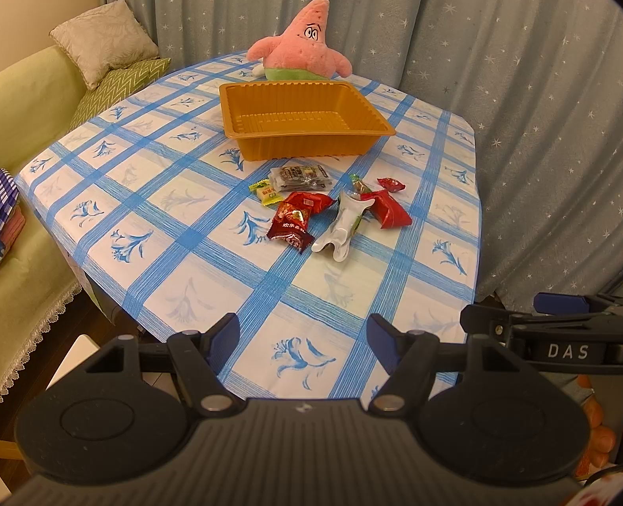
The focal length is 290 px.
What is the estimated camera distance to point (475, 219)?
44.6 centimetres

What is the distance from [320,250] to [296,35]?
525mm

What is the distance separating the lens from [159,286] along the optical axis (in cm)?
29.0

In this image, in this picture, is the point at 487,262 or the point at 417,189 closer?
the point at 417,189

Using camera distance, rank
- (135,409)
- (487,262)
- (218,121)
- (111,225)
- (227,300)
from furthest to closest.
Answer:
(487,262) > (218,121) > (111,225) > (227,300) > (135,409)

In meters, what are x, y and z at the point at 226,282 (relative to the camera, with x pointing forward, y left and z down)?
(0.309, 0.092, 0.032)

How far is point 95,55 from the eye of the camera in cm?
77.3

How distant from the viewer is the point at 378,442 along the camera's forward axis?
0.05m

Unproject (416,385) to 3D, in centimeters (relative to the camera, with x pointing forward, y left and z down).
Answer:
(6.7, -2.7, 3.4)

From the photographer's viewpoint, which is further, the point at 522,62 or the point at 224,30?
the point at 224,30

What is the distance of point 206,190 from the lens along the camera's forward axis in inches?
15.40

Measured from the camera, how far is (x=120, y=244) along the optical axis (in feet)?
1.02

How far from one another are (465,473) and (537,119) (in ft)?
3.47

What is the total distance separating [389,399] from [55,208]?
1.639 ft

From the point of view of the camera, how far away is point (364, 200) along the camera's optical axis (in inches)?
15.74

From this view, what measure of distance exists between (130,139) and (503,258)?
1308 mm

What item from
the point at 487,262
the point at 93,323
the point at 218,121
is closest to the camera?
the point at 218,121

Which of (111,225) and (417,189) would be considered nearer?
(111,225)

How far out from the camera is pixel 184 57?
1.06m

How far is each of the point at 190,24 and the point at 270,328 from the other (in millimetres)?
1339

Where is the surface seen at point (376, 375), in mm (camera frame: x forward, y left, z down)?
(268, -64, 121)

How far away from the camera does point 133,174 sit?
0.39m

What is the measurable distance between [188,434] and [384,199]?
0.38 m
